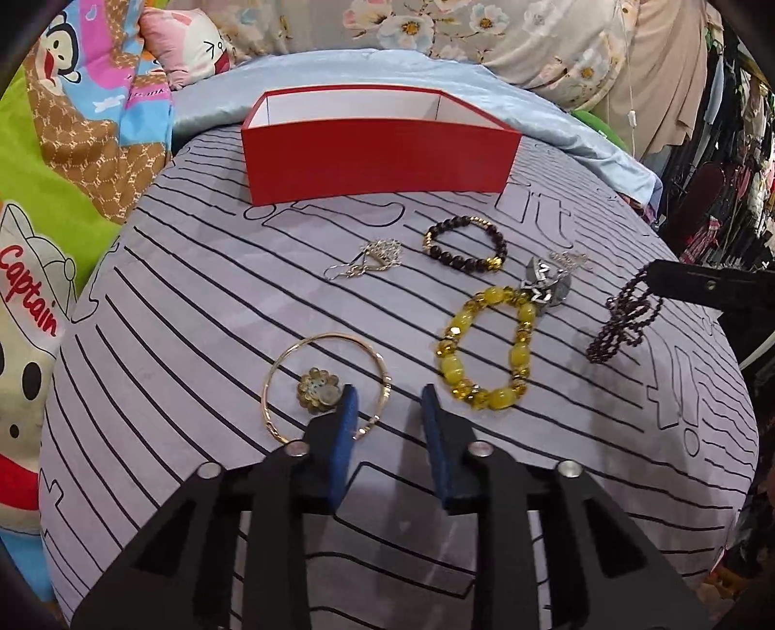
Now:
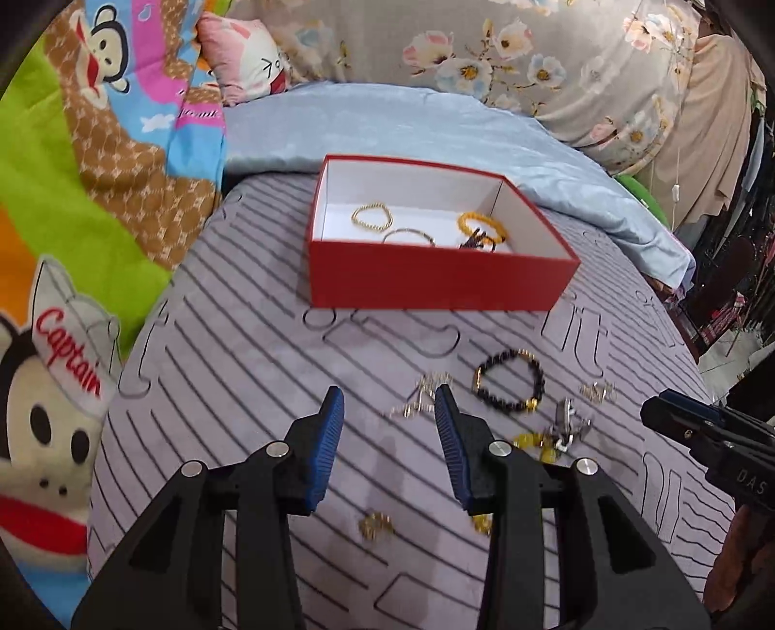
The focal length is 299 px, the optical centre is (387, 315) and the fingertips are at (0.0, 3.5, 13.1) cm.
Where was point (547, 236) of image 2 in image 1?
[488, 123]
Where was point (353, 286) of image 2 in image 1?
[292, 174]
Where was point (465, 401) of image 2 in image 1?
[415, 263]
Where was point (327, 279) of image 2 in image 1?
[263, 169]
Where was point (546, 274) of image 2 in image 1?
[489, 146]
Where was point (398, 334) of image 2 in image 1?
[339, 212]
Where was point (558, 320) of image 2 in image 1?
[513, 199]
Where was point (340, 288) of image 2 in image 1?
[278, 178]
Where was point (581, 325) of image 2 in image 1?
[540, 206]
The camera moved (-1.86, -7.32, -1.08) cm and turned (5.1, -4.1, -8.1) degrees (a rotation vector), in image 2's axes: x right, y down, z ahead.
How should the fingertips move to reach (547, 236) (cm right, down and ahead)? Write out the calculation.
In image 1: (488, 123)
Lens distortion: too large to triangulate
Depth ≈ 26.5 cm
Right of the camera ≈ 16.2 cm
Down from the camera ≈ -8.0 cm
Offset = (right, down, depth) - fingertips = (16.2, -8.0, 26.5) - (0.0, 3.5, 13.1) = (16.2, -11.5, 13.4) cm
Between the fingers? no
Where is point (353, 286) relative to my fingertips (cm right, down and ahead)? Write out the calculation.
In image 1: (292, 174)
Lens distortion: too large to triangulate
Depth ≈ 21.5 cm
Right of the camera = (x - centre x) × depth / focal length = (353 - 387) × 21.5 / 299 = -2.4 cm
Down from the camera = (y - centre y) × depth / focal length = (286 - 315) × 21.5 / 299 = -2.1 cm
Offset = (right, down, depth) - fingertips = (-2.4, -2.1, 21.5) - (0.0, 3.5, 13.1) = (-2.4, -5.6, 8.4) cm
Between the fingers? no
